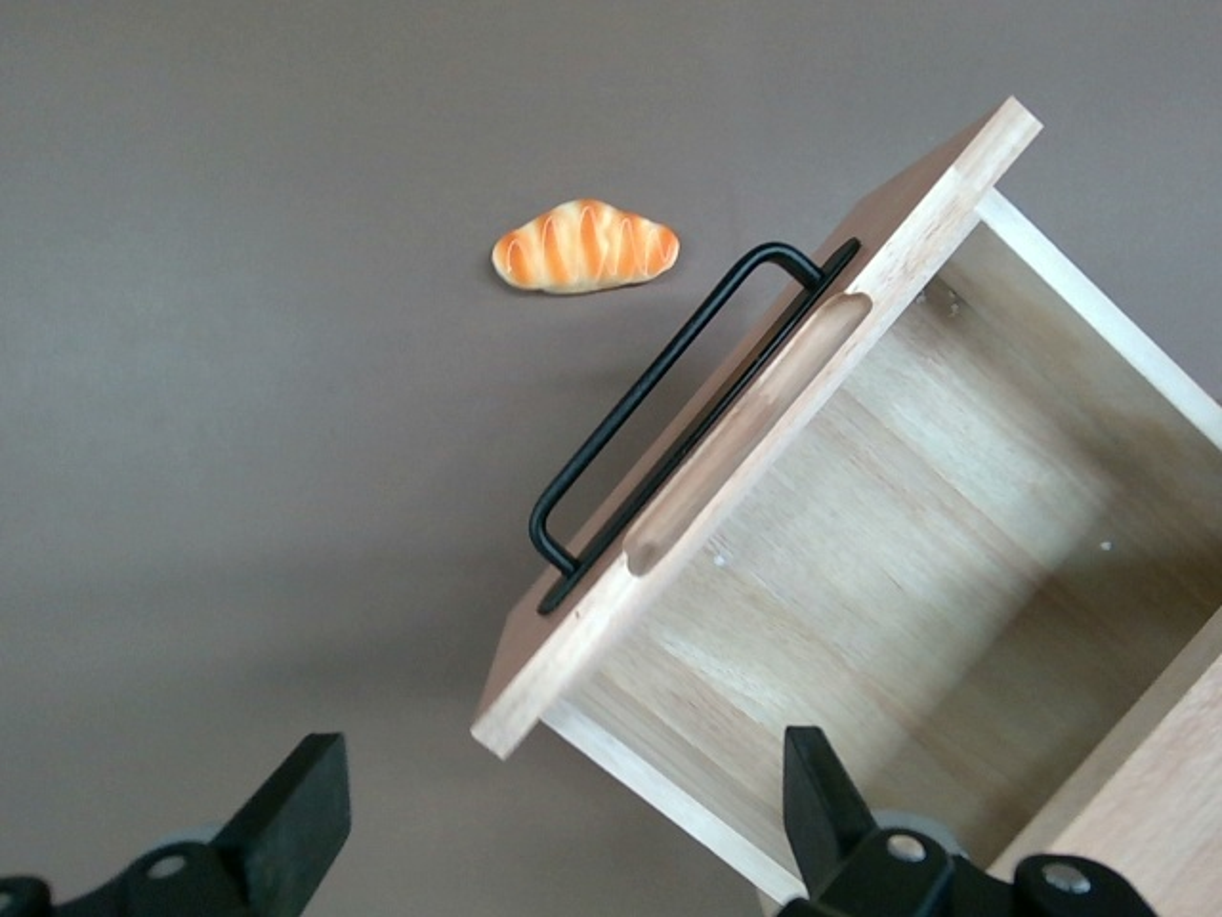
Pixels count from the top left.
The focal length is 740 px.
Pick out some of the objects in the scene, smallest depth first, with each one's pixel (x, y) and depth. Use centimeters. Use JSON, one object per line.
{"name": "wooden drawer", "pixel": [963, 528], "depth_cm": 38.6}
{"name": "toy croissant", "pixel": [581, 245], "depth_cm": 51.8}

